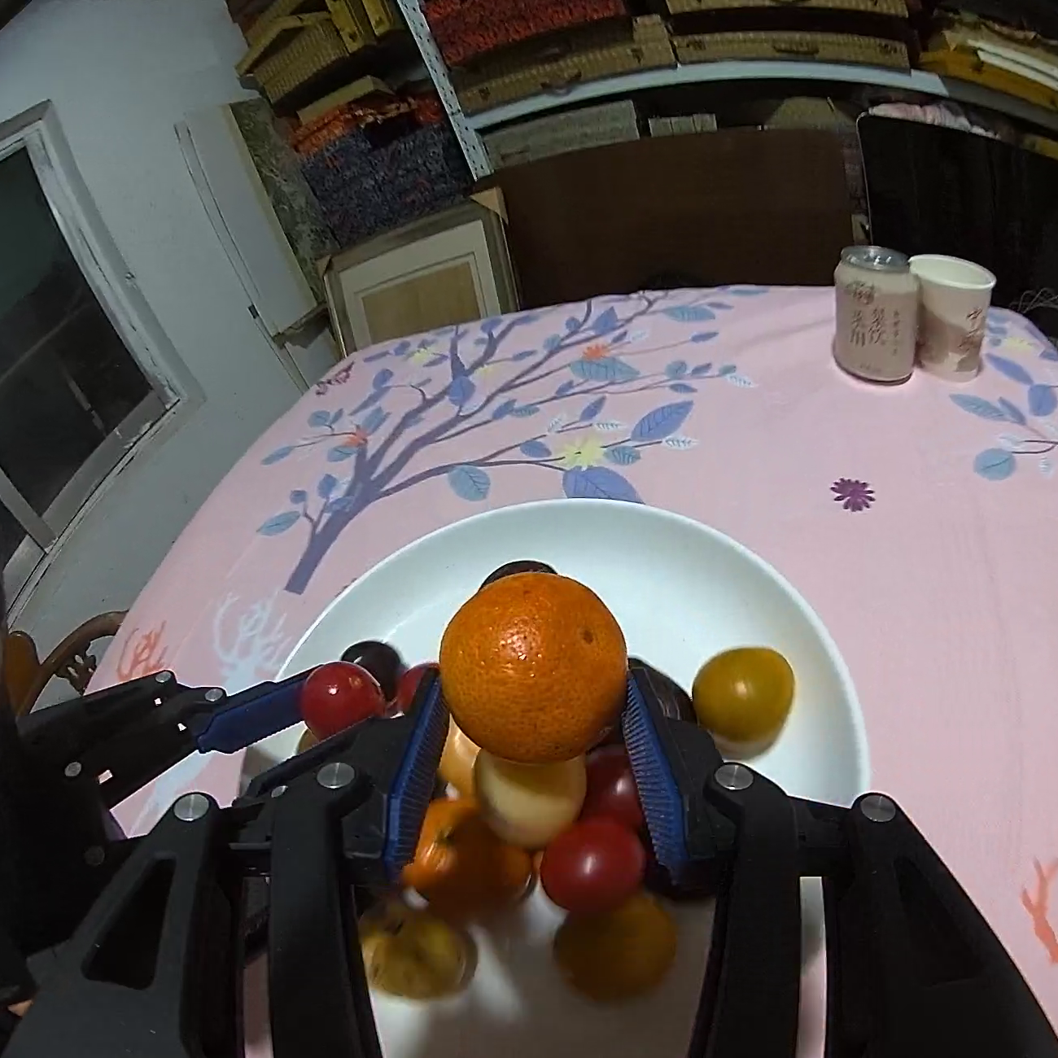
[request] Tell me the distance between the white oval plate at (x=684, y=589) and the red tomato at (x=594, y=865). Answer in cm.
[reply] 12.9 cm.
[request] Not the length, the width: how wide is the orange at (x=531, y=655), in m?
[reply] 0.043 m.
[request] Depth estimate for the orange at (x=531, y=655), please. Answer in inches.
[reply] 4.1 in.
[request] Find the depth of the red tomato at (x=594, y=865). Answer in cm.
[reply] 11.4 cm.
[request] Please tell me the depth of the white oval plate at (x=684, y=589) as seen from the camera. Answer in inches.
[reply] 8.4 in.
